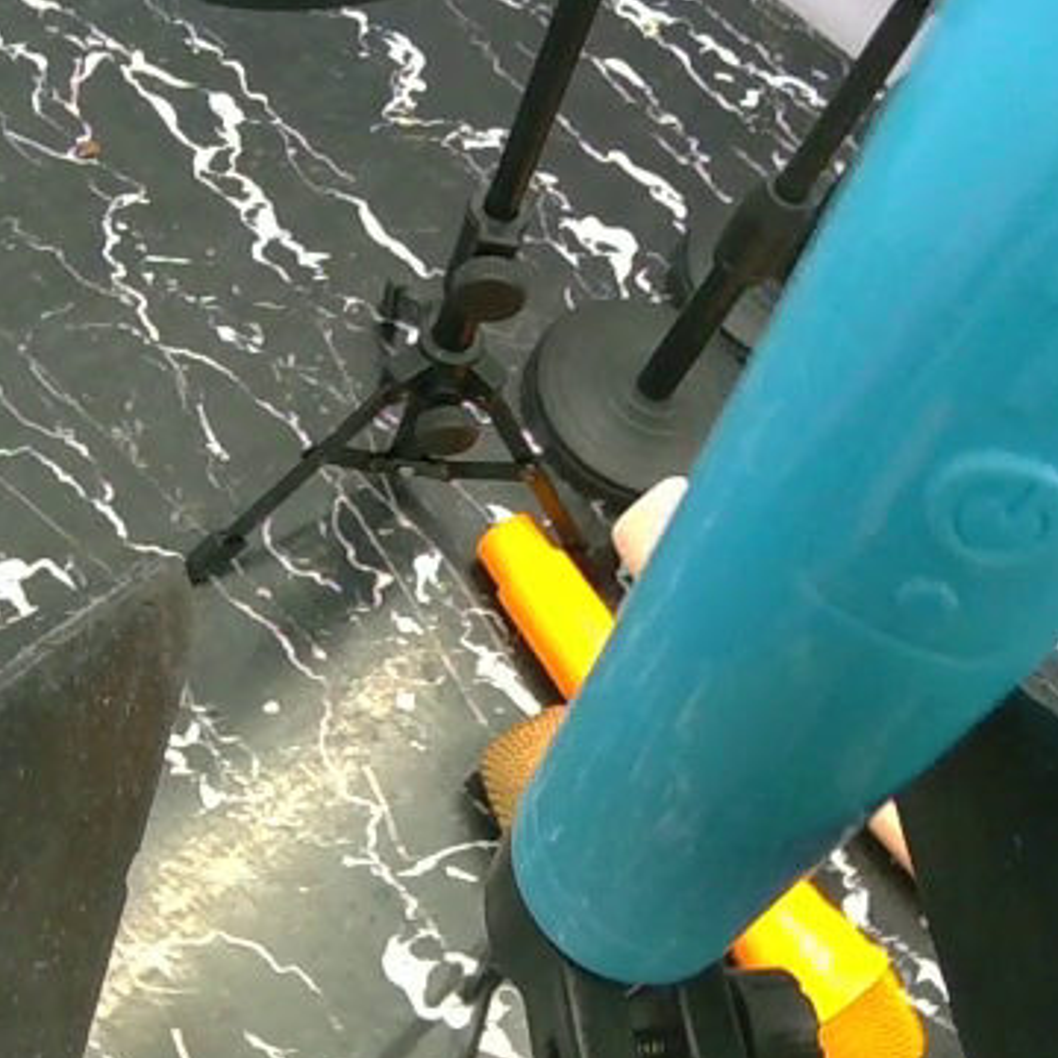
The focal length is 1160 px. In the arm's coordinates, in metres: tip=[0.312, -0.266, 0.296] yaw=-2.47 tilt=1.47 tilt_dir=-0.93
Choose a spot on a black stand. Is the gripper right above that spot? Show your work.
Black stand: at (618, 1044)
Going straight down, the gripper lands at: (281, 962)
Gap right in the picture ≈ 0.019 m
Gap up in the picture ≈ -0.051 m
Picture right, in the arm's axes = (cos(yaw), sin(yaw)) = (cos(-2.47), sin(-2.47)) = (-0.783, -0.622)
Picture up, in the arm's axes = (-sin(yaw), cos(yaw)) = (0.622, -0.783)
Move = gap right × picture right + gap up × picture up = 0.019 × (-0.783, -0.622) + (-0.051) × (0.622, -0.783) = (-0.047, 0.028) m
Goal = tip + move = (0.312, -0.266) + (-0.047, 0.028) = (0.265, -0.238) m
Length of the move = √((-0.047)² + 0.028²) = 0.055 m
Lined up (within 0.02 m)? 0.055 ≥ 0.02, so no
